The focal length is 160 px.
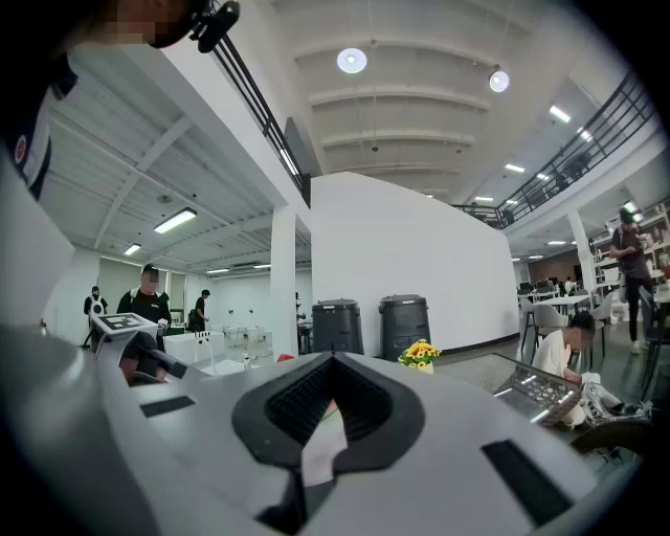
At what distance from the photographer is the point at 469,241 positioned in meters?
2.282

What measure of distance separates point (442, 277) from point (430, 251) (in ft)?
1.533

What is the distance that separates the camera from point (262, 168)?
1269 mm

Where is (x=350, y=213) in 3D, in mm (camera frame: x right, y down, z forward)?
(266, -1045, 2680)

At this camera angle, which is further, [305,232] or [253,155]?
[305,232]

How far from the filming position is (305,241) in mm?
3251

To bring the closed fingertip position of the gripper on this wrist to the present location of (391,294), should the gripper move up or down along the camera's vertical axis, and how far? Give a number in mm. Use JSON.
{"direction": "down", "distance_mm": 297}

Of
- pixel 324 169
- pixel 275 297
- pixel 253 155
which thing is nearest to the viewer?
pixel 253 155

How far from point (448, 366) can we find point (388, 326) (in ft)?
3.281

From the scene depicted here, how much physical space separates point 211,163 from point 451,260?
3576 millimetres

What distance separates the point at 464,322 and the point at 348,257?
2231 mm

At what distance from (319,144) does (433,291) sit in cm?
468.4

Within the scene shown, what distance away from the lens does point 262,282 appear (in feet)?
16.121

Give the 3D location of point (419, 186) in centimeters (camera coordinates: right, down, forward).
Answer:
(362.3, -367.9, 585.0)

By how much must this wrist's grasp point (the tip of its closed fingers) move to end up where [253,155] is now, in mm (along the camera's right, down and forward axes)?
(-716, -1094, 1020)

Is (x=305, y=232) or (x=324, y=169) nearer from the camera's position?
(x=305, y=232)

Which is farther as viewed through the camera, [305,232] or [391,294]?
[305,232]

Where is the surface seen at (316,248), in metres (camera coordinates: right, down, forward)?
(-0.316, -0.404, 2.677)

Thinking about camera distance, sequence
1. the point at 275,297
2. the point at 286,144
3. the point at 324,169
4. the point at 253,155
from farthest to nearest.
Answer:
1. the point at 324,169
2. the point at 286,144
3. the point at 275,297
4. the point at 253,155

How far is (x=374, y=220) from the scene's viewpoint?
2.591 m

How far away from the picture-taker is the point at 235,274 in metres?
5.018

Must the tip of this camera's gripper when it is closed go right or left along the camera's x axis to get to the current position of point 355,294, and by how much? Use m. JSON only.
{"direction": "right", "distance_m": 0.326}

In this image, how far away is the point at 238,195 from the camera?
1.848 meters

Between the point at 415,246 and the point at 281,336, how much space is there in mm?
2358

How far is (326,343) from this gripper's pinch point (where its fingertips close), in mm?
1733

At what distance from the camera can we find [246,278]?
505.8 centimetres

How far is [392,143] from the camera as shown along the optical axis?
423.0 centimetres
